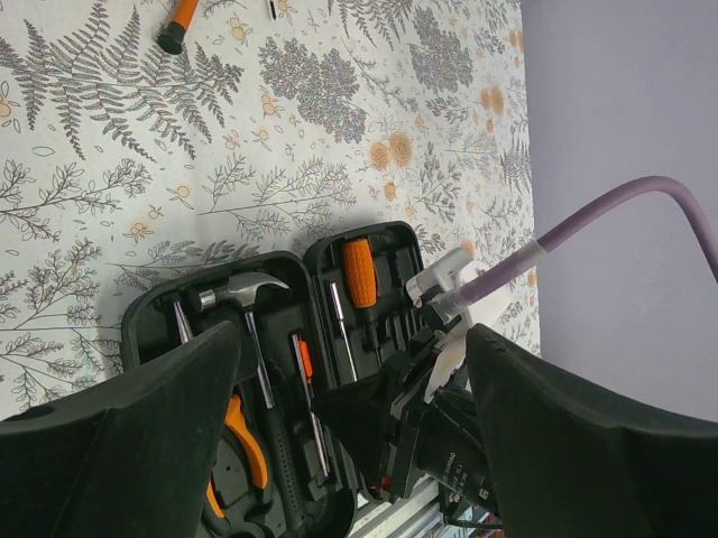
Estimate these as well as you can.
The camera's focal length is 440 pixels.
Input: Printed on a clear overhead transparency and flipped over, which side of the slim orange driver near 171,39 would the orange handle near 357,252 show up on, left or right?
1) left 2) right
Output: 1)
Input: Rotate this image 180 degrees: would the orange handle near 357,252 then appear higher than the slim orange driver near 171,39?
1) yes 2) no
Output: 1)
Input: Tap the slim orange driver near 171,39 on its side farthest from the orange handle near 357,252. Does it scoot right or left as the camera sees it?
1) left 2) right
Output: 2)
